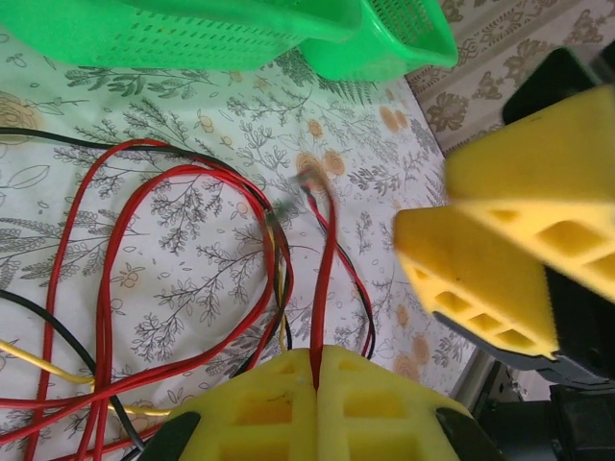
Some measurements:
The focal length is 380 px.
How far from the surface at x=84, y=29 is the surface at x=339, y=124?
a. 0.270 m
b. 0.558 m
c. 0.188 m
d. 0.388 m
a
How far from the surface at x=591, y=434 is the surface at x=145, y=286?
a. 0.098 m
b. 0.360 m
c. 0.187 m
b
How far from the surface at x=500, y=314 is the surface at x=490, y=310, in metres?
0.003 m.
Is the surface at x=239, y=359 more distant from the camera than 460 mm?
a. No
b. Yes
a
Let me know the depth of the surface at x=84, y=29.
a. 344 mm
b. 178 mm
b
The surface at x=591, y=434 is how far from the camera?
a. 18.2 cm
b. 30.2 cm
b
